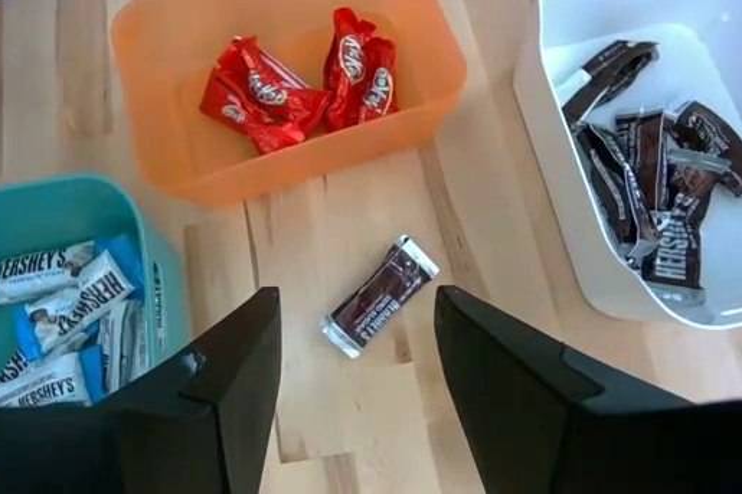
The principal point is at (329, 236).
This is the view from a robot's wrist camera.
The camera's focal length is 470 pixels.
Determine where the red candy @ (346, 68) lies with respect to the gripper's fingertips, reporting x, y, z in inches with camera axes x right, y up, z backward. (0.1, 4.8, -7.3)
